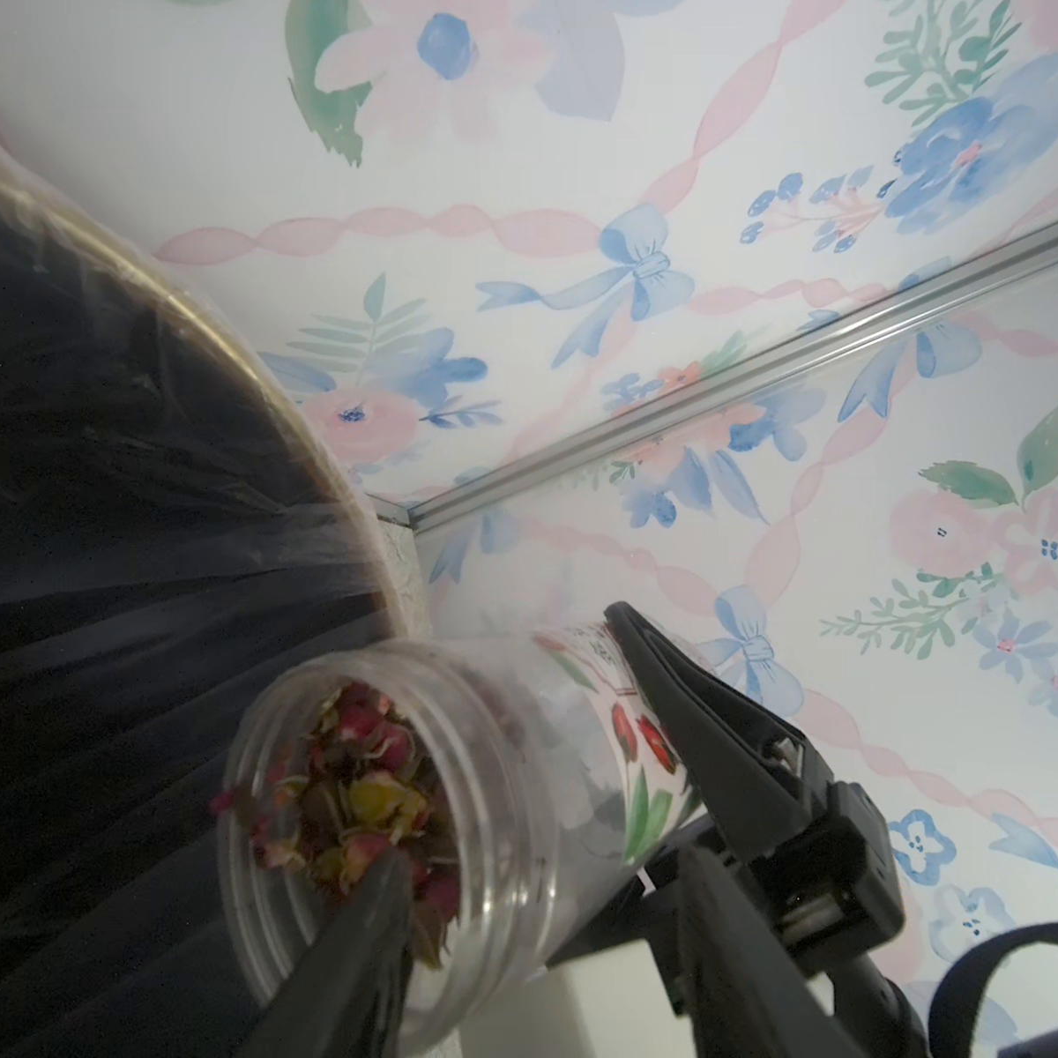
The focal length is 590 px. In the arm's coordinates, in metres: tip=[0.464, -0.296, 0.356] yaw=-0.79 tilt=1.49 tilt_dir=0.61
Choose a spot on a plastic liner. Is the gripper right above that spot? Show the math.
Plastic liner: at (10, 450)
Where the gripper would land: (537, 876)
Offset right in the image ≈ -0.083 m
Offset up in the image ≈ 0.113 m
Image right, in the arm's axes = (cos(yaw), sin(yaw)) = (cos(-0.79), sin(-0.79)) = (0.704, -0.710)
Image up, in the arm's axes = (-sin(yaw), cos(yaw)) = (0.710, 0.704)
Move = offset right · image right + offset up · image up = -0.083 · (0.704, -0.710) + 0.113 · (0.710, 0.704) = (0.022, 0.138) m
New position = tip + move = (0.464, -0.296) + (0.022, 0.138) = (0.486, -0.158) m
Length of the move = √(0.022² + 0.138²) = 0.140 m
Lined up (within 0.02 m)? 0.140 ≥ 0.02, so no
